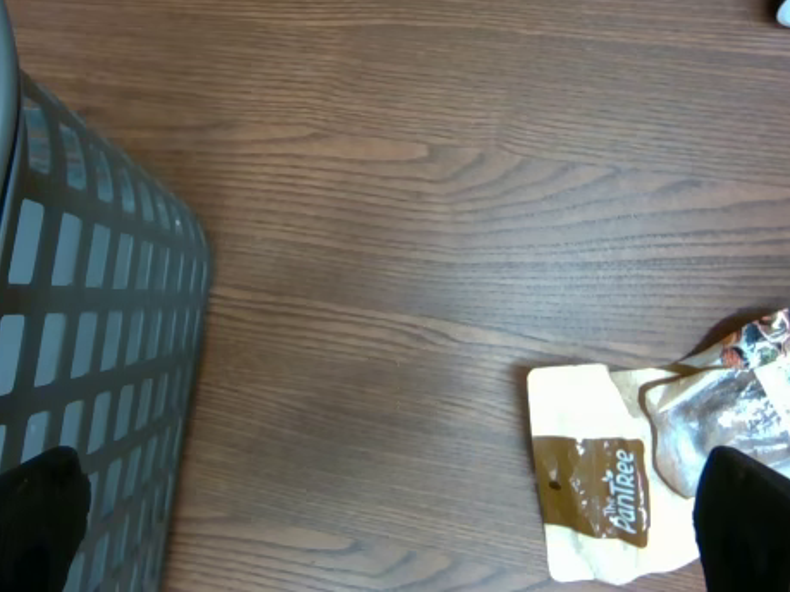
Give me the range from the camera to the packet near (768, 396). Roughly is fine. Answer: 13 inches
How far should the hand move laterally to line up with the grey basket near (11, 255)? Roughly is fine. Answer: left: 4 inches
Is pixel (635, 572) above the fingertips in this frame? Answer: no
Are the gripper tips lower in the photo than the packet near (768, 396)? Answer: yes
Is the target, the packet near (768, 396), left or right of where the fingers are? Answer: right
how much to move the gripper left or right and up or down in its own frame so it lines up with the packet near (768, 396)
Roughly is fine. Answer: right: 10 inches and down: 5 inches
